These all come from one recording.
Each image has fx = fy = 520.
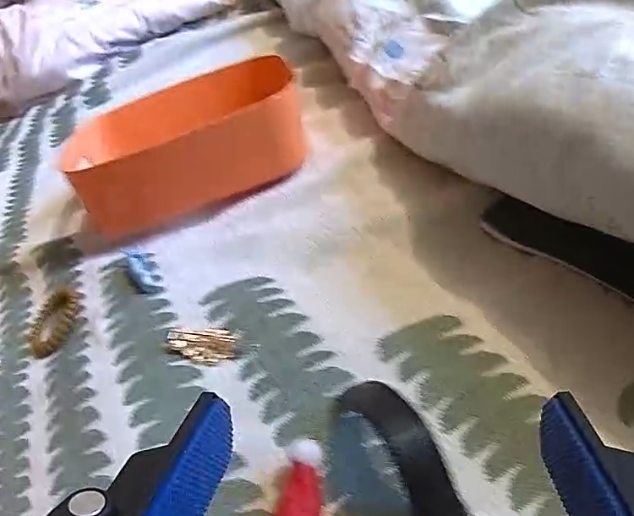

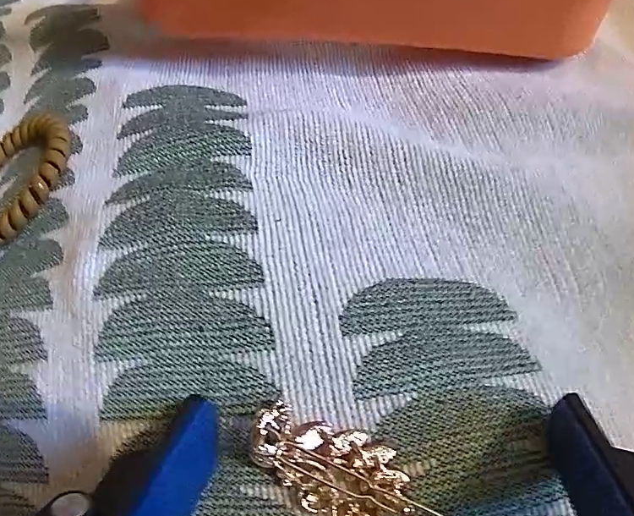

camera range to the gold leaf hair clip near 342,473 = 10.8 cm
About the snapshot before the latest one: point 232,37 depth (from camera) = 77.9 cm
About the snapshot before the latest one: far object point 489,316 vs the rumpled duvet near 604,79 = point 489,316
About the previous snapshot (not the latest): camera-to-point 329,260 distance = 32.5 cm
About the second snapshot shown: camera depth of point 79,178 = 16.6 cm
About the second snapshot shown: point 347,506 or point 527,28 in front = point 347,506
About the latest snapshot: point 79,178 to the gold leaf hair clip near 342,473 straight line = 12.8 cm
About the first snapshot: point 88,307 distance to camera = 35.5 cm
